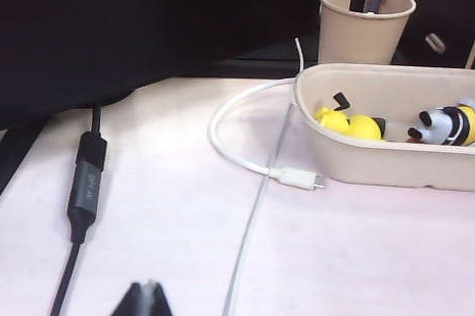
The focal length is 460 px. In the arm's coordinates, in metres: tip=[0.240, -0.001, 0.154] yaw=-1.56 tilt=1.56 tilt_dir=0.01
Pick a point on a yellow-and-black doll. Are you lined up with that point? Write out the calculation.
Yellow-and-black doll: at (346, 123)
Spot straight below the gripper: below the picture
Error right in the picture: about 0.124 m
Error up in the picture: about 0.233 m
Picture right, in the arm's axes = (cos(yaw), sin(yaw)) = (cos(-1.56), sin(-1.56)) = (0.011, -1.000)
Picture up, in the arm's axes = (-sin(yaw), cos(yaw)) = (1.000, 0.011)
Move = error right * picture right + error up * picture up = 0.124 * (0.011, -1.000) + 0.233 * (1.000, 0.011) = (0.234, -0.121) m
Target = tip + move = (0.240, -0.001) + (0.234, -0.121) = (0.474, -0.122) m
Distance to move = sqrt(0.234^2 + (-0.121)^2) = 0.263 m
Lined up (within 0.02 m)? 0.263 >= 0.02, so no
